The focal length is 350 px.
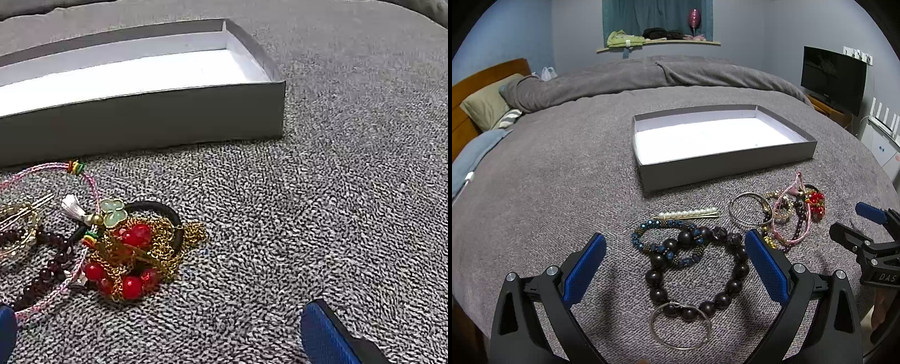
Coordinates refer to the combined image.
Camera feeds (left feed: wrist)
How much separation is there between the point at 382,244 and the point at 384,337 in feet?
0.152

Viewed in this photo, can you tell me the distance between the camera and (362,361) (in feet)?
0.256

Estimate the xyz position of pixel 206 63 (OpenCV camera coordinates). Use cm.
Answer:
(-1.3, -11.4, 32.8)

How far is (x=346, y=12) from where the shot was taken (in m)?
0.559

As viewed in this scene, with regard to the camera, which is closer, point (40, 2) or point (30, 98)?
point (30, 98)

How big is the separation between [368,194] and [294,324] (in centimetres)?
8.3

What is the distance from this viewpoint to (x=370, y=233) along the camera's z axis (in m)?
0.162

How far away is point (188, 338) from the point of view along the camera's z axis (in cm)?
12.9

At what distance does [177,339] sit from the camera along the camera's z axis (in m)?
0.129

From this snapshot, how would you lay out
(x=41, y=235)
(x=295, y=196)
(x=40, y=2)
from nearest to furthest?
(x=41, y=235)
(x=295, y=196)
(x=40, y=2)

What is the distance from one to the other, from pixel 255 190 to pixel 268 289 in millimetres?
56

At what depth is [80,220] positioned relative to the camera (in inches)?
6.33

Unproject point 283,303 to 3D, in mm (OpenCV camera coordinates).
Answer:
(26, 49, 138)

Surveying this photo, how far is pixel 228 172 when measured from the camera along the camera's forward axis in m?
0.193

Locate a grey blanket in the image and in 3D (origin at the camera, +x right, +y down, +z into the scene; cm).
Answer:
(361, 206), at (7.1, 1.1, 17.3)

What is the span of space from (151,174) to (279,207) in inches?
2.81

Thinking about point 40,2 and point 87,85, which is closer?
point 87,85

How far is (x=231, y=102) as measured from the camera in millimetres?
200
